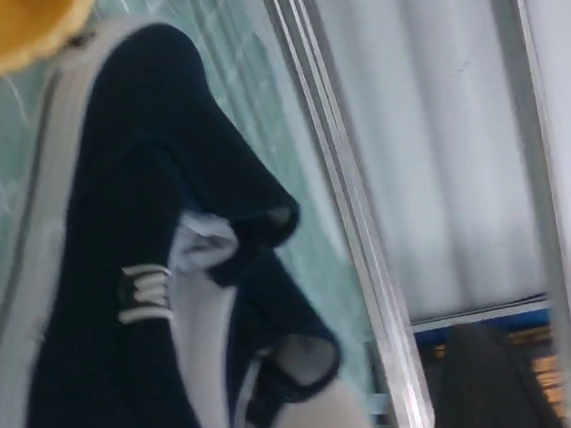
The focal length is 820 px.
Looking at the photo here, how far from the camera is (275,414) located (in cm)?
36.9

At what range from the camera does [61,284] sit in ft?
0.90

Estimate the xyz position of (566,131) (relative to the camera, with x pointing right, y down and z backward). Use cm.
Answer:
(26.3, -7.7, -77.6)

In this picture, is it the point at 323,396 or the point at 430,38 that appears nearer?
the point at 323,396

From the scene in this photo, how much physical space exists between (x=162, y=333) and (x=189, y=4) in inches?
15.53

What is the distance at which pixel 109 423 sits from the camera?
23.8cm

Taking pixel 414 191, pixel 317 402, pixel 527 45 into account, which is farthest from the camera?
pixel 414 191

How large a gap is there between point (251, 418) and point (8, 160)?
151mm

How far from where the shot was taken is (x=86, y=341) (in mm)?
251

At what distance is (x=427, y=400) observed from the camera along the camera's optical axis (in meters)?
0.79

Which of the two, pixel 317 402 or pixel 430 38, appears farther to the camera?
pixel 430 38

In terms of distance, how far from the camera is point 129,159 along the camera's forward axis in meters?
0.32

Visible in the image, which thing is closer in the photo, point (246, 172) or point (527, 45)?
point (246, 172)

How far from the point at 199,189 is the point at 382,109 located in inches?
19.43

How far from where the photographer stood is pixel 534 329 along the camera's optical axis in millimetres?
846

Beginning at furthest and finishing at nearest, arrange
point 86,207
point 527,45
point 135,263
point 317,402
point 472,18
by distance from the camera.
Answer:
point 472,18
point 527,45
point 317,402
point 86,207
point 135,263

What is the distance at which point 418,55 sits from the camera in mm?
755

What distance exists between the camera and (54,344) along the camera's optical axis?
0.25 meters

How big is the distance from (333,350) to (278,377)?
1.11 inches

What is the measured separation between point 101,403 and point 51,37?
0.12 meters

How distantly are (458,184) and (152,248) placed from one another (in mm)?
581

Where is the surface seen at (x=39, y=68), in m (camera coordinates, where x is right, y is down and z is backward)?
(-0.105, -0.062, -0.345)

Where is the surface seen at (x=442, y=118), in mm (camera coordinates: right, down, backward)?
(149, -91, -780)
